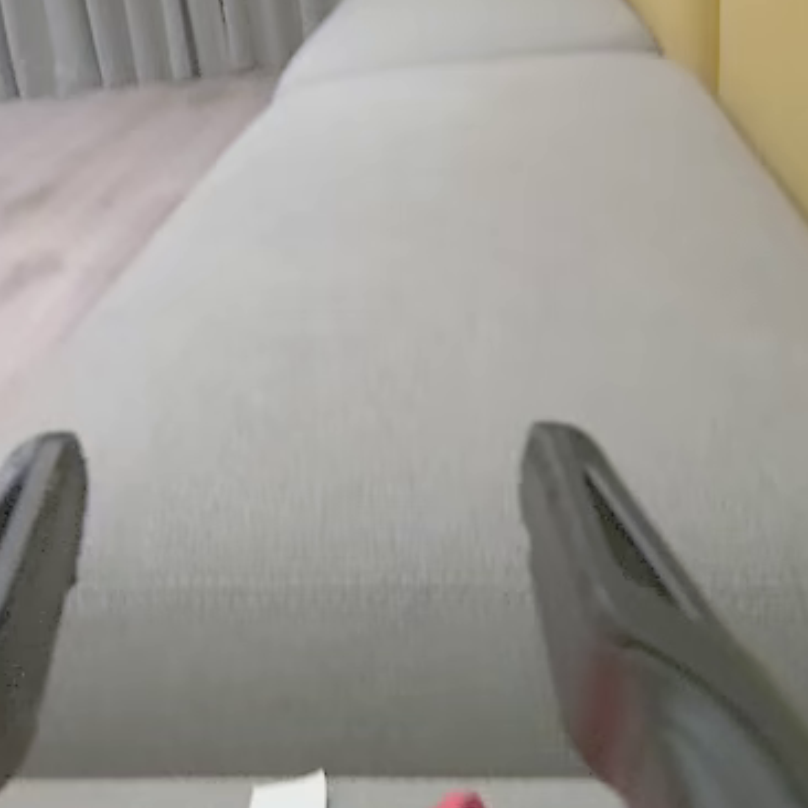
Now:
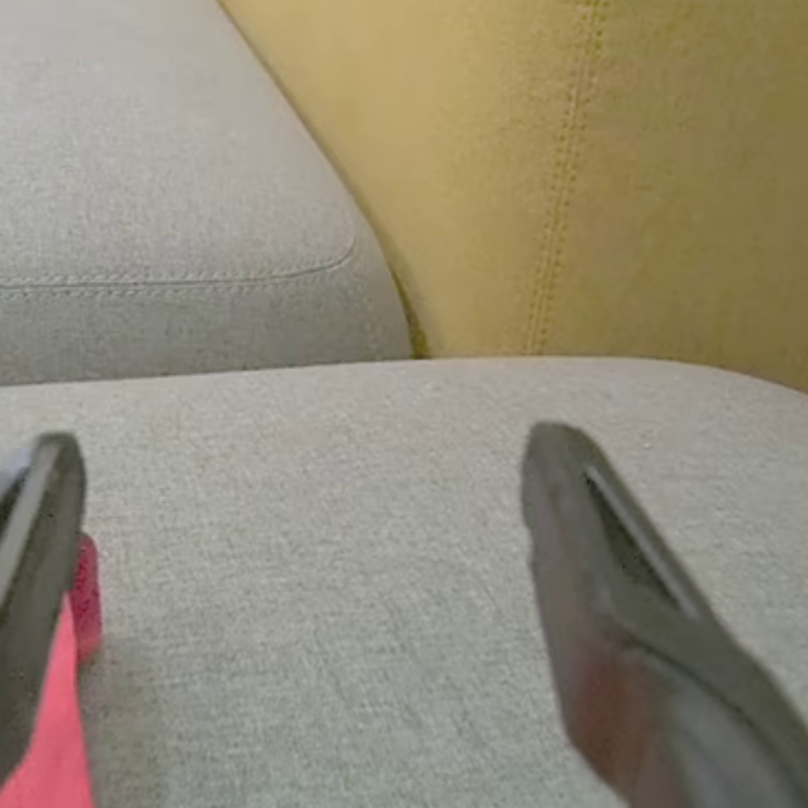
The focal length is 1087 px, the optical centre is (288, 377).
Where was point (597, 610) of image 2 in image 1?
on the gripper
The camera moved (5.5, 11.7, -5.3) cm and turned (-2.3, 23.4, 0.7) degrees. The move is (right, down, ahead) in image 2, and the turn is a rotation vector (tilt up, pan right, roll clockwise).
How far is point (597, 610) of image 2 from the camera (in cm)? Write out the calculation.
Same point in image 1: it moves with the camera, so can't triangulate
Depth ≈ 8.7 cm
